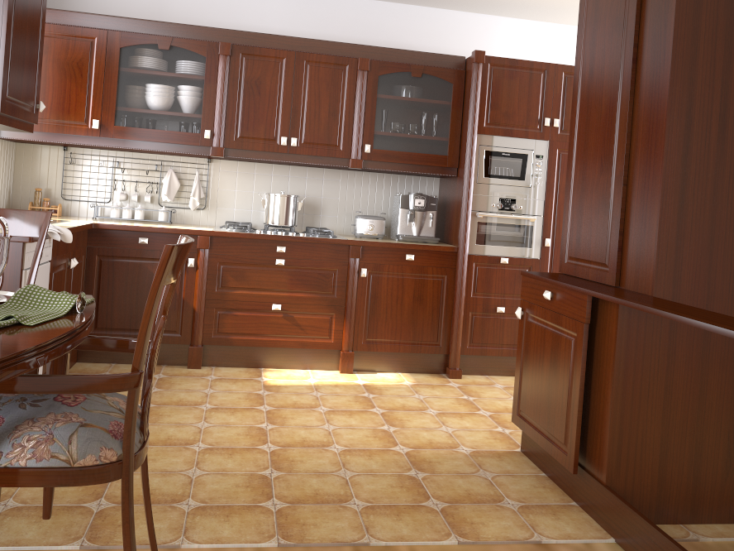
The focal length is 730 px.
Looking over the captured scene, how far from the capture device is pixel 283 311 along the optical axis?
4454mm

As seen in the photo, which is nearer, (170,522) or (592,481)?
(170,522)

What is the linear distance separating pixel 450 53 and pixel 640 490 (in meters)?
3.36

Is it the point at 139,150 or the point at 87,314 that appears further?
the point at 139,150

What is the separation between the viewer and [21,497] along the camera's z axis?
2493 mm

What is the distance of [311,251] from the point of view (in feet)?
14.6

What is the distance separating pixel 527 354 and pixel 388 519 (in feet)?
3.23

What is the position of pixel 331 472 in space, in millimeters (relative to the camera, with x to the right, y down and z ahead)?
(-134, 754, 2901)

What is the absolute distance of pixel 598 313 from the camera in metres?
2.66

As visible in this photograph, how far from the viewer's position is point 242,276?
4387 mm

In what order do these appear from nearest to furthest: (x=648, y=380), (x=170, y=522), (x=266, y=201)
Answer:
1. (x=170, y=522)
2. (x=648, y=380)
3. (x=266, y=201)

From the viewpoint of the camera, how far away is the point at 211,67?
14.2ft

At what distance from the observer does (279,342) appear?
447 centimetres

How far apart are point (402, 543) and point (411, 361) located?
2300mm

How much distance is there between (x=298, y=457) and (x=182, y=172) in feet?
8.09

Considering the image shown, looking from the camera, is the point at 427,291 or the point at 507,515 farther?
the point at 427,291

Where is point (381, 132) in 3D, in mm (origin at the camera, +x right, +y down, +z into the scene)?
(91, -898, 4548)

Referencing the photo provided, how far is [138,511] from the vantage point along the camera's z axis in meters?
2.45

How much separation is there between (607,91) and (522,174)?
1770 millimetres

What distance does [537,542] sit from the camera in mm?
2442

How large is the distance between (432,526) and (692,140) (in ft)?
5.20

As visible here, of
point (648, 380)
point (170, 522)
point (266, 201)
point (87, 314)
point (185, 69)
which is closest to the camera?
point (87, 314)

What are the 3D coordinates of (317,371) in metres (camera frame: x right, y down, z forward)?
(-0.30, 0.58, 4.53)
